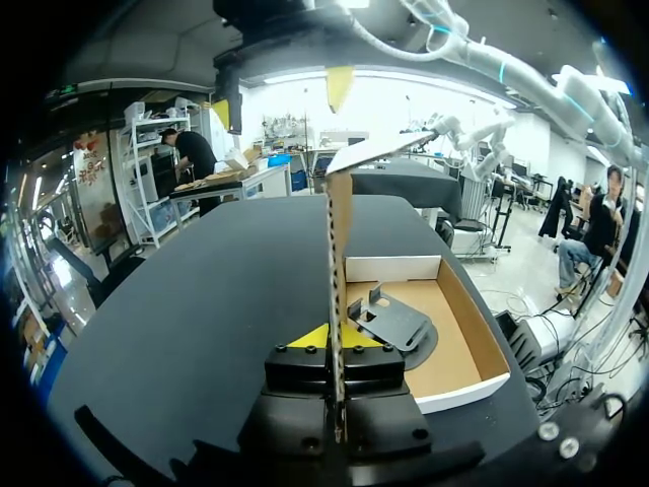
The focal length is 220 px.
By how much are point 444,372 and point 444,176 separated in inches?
49.84

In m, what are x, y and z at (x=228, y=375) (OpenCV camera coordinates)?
(-0.110, 0.130, 0.176)

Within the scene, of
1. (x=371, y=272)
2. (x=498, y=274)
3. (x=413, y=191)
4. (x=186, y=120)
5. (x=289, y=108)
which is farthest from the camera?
(x=289, y=108)

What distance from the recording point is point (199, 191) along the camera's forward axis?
4.166ft

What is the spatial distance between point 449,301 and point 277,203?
0.60m

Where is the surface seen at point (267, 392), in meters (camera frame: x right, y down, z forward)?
(-0.025, 0.052, 0.064)

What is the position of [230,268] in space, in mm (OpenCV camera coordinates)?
(-187, 31, 354)

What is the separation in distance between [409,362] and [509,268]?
2046 millimetres

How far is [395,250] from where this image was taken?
0.39 m

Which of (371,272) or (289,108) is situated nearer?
(371,272)

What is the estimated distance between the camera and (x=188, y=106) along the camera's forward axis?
2.21m

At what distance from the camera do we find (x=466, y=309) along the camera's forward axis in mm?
194

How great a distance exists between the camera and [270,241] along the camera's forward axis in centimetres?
43.7

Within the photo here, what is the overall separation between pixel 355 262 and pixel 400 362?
0.22 metres

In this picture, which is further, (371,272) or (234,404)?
(371,272)

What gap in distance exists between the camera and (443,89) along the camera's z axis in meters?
3.33

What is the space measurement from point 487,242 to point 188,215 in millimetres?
3856

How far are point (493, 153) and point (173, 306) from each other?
1.99 m

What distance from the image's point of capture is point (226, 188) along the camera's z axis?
49.46 inches

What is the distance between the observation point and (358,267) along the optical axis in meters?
0.29

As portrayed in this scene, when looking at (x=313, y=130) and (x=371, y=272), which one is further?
(x=313, y=130)

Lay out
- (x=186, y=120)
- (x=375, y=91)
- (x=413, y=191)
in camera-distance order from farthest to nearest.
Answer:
(x=375, y=91) → (x=186, y=120) → (x=413, y=191)

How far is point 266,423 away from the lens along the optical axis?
0.05 metres
